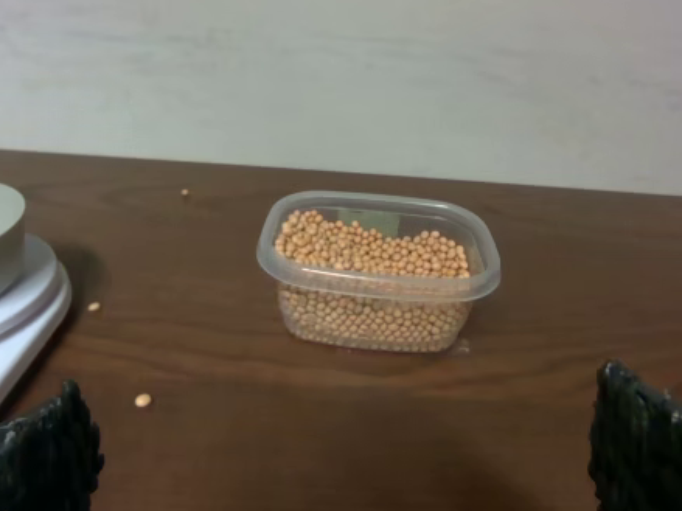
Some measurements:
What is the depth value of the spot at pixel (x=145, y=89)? I'd estimate 22 inches.
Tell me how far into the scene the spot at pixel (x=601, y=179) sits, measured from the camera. The depth is 25 inches.
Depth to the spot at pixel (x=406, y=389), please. 13 inches.
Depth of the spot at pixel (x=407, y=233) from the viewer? Close to 16 inches.
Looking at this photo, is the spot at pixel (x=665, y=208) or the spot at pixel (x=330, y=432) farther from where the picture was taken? I'd go with the spot at pixel (x=665, y=208).
